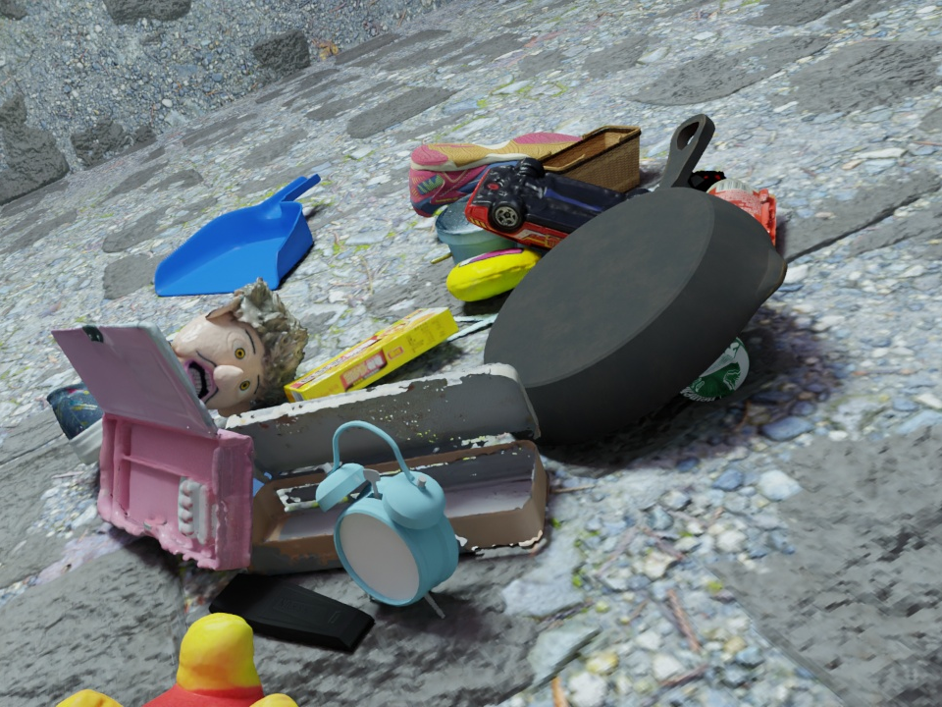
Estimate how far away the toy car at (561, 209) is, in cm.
82.9
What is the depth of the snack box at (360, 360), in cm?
79.9
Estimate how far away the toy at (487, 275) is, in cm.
84.8
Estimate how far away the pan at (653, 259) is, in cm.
68.2
